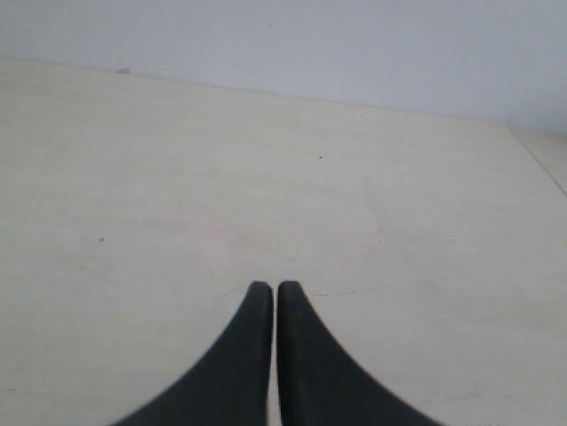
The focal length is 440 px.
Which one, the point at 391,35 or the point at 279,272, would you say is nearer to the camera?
the point at 279,272

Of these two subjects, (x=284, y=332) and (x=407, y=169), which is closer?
(x=284, y=332)

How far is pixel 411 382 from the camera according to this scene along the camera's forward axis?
0.305 meters

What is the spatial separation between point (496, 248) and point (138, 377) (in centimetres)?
35.3

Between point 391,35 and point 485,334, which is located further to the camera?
point 391,35

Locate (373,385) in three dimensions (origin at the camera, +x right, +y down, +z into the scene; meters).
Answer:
(0.015, 0.031, 0.071)

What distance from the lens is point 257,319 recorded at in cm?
9.3

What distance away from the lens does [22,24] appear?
24.47 inches

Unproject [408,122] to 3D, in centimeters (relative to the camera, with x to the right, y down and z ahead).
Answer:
(19.5, -11.1, 67.8)

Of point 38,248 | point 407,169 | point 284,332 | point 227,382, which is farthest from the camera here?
point 407,169

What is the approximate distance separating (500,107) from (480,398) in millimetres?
526

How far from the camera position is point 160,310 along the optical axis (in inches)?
12.85

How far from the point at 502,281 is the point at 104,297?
344 millimetres

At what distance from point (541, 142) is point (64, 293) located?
678 millimetres

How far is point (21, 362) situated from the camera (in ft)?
0.916

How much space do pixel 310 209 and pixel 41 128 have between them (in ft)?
1.081

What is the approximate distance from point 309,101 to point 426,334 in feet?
1.439

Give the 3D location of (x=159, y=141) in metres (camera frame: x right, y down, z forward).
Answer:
(-0.149, -0.063, 0.528)

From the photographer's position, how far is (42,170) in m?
0.447

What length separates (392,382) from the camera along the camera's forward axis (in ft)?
0.994

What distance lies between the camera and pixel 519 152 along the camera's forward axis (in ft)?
2.094

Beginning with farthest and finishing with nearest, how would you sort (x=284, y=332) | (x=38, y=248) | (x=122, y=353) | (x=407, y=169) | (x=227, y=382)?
(x=407, y=169) > (x=38, y=248) > (x=122, y=353) > (x=284, y=332) > (x=227, y=382)

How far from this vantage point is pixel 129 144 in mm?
513
